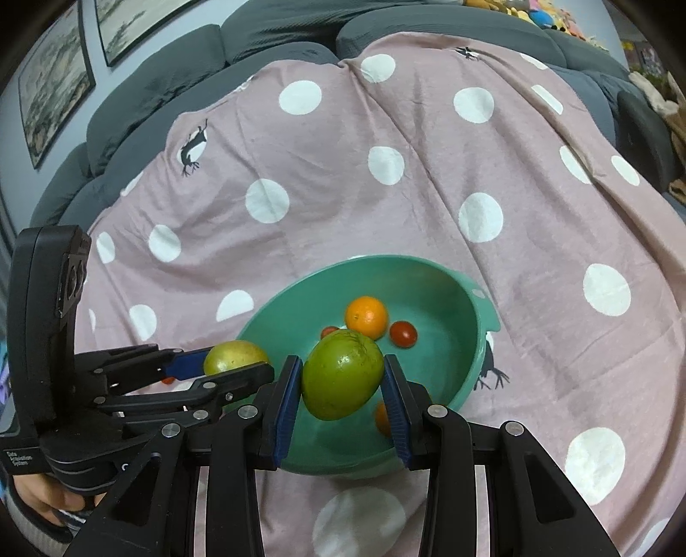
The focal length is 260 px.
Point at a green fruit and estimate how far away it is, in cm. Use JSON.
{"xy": [344, 368], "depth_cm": 9.8}
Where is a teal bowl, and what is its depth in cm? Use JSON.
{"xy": [451, 312], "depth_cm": 21.1}
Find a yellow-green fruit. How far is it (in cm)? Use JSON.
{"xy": [232, 354], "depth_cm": 15.5}
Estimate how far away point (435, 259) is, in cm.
34.6
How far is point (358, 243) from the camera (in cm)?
40.2
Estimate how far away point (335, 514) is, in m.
0.14
